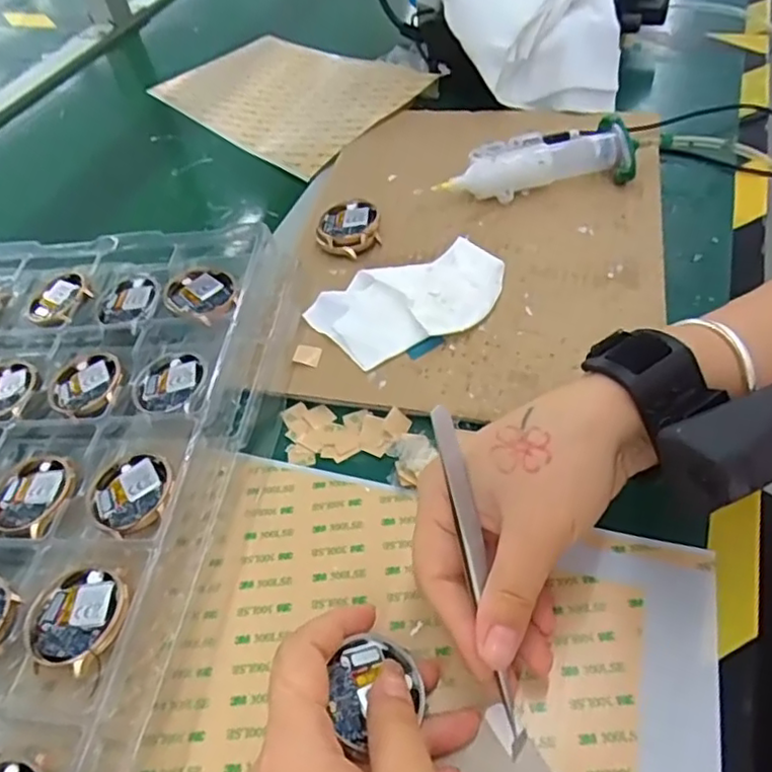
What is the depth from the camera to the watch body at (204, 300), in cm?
40.2
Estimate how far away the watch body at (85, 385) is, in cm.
37.7
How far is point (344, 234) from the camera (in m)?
0.445
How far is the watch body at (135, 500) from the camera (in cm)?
32.3
